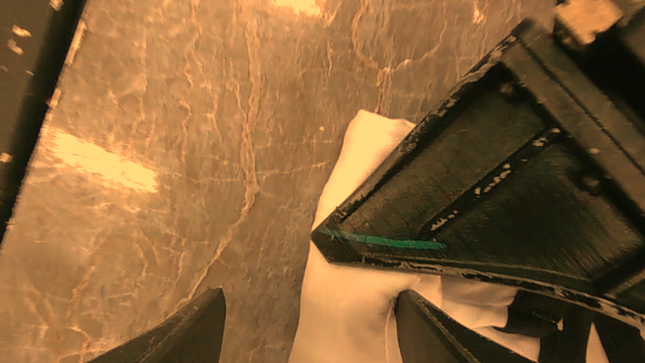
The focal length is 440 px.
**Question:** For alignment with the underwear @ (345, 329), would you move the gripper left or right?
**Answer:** Confirmed: right.

